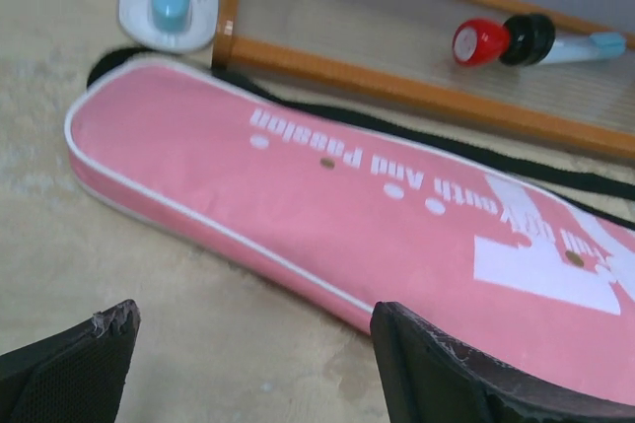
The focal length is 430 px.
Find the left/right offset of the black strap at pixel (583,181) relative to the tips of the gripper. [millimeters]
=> right 247 mm
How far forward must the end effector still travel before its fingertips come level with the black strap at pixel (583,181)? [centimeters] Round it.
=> 18 cm
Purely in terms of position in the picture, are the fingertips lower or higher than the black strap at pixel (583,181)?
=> lower
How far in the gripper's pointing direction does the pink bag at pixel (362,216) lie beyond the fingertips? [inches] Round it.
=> 3 in
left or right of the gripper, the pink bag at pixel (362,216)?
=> right
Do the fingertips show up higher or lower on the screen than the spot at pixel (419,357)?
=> higher
